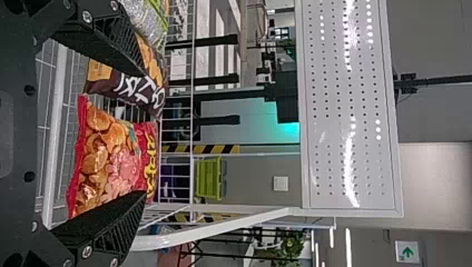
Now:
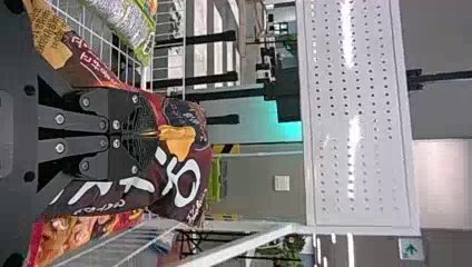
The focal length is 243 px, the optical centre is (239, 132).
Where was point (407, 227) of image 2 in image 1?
[392, 209]
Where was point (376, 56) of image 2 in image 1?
[366, 57]
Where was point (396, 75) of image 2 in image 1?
[384, 74]
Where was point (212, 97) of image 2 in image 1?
[213, 97]
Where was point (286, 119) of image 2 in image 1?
[285, 120]
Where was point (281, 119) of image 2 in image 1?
[280, 120]
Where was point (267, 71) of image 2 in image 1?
[267, 75]
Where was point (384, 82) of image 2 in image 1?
[373, 80]
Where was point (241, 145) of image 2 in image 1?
[240, 145]
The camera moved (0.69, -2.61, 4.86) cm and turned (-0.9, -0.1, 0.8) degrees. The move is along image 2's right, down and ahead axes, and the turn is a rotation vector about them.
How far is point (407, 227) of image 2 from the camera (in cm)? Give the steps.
Match in image 1: (392, 209)
Lens distortion: small
Corrected for the turn = (392, 209) rotated by (0.9, 0.1, -0.8) degrees = (393, 203)
Parallax in y = 203 - 227 = -24 px
Pixels from centre = 203 - 132 = 71 px
Depth = (focal length * move down - pixels from centre * move ahead) / parallax = (243 * (-2.61) - 71 * 4.86) / (-24) = (-634.23 - 345.06) / (-24) = -979.29 / (-24) = 40.8 cm
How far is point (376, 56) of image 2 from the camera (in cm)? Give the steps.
Match in image 1: (366, 57)
Lens distortion: small
Corrected for the turn = (366, 57) rotated by (0.9, 0.1, -0.8) degrees = (366, 51)
Parallax in x = 366 - 376 = -10 px
Pixels from centre = 366 - 239 = 127 px
Depth = (focal length * move right - pixels from centre * move ahead) / parallax = (243 * 0.69 - 127 * 4.86) / (-10) = (167.67 - 617.22) / (-10) = -449.55 / (-10) = 45.0 cm
